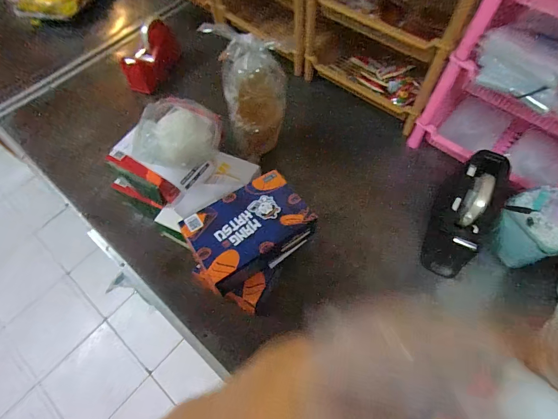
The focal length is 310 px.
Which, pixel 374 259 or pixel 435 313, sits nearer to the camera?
pixel 435 313

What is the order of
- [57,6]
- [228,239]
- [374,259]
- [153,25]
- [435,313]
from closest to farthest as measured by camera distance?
1. [228,239]
2. [435,313]
3. [374,259]
4. [153,25]
5. [57,6]

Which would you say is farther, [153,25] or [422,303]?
[153,25]

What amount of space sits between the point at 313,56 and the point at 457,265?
51.1 cm

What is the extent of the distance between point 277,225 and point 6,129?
0.692m

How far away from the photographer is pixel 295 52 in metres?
0.714

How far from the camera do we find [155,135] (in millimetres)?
497

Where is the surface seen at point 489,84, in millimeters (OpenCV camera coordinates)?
(305, -180, 454)

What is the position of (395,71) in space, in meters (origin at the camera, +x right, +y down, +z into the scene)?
(0.270, -0.318, 0.725)

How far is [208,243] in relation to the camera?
447mm

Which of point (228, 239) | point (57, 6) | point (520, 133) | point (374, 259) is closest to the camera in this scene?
point (228, 239)

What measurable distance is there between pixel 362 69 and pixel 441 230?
16.51 inches

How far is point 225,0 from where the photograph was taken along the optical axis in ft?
2.591

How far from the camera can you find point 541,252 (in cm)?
45.9

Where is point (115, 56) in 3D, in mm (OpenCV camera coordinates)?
(-429, -403, 824)

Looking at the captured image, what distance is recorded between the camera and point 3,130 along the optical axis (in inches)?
27.77

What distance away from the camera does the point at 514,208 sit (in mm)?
484

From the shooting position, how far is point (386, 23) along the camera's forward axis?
0.591 m

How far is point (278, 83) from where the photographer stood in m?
0.544

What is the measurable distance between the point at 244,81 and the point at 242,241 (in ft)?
0.829

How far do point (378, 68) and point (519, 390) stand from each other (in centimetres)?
66.0

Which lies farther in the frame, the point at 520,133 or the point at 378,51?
the point at 378,51

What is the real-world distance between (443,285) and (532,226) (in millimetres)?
154
